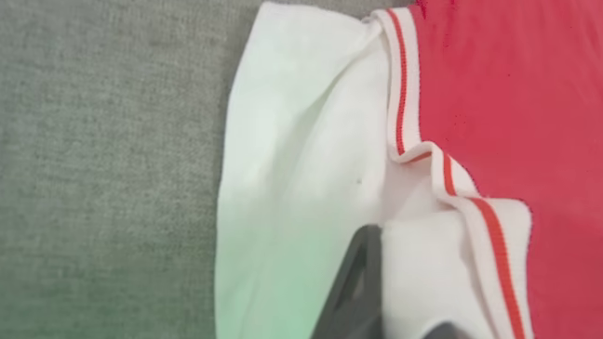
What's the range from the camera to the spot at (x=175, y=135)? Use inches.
approximately 5.3 in
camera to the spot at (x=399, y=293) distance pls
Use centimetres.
approximately 7.8 cm
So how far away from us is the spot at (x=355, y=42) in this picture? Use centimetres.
approximately 15.6 cm
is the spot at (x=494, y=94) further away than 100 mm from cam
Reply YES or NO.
YES
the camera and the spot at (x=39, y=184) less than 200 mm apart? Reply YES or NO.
YES
